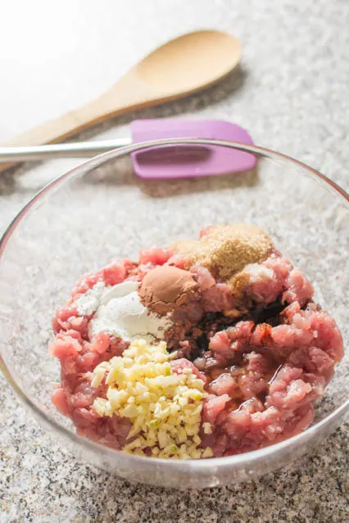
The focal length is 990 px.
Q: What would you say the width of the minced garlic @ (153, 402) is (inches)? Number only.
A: 2.1
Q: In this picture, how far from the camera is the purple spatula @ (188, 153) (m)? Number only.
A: 0.623
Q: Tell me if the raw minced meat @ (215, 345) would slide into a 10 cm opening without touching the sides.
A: Nope.
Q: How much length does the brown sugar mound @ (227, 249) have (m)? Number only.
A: 0.055
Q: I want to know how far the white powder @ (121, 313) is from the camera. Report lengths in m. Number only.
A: 0.551
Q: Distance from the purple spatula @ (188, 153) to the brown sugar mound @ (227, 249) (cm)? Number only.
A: 8.2
